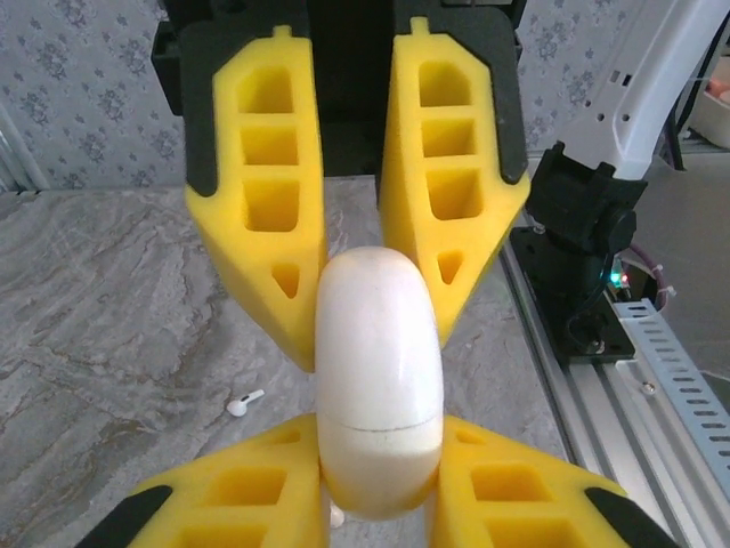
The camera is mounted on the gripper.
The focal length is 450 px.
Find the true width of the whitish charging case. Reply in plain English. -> Best guess: 1.9 centimetres.
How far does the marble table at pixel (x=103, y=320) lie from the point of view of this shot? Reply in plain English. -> I'd estimate 46.0 centimetres.
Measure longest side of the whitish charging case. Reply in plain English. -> It's 4.3 centimetres long.
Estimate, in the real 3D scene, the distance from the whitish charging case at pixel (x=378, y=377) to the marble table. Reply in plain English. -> Around 48.5 centimetres.
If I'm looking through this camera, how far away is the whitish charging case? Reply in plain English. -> Close to 6.3 centimetres.
